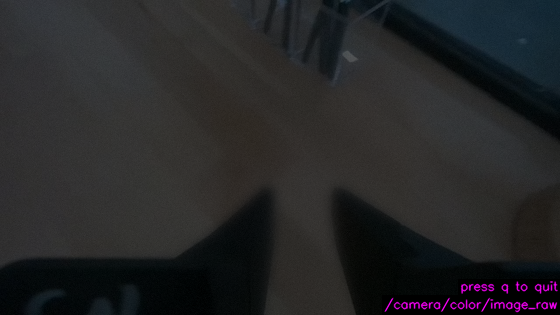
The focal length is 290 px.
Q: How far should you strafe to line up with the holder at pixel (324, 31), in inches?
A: right: 1.2 inches
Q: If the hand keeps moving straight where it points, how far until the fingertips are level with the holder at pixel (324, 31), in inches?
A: 7.9 inches
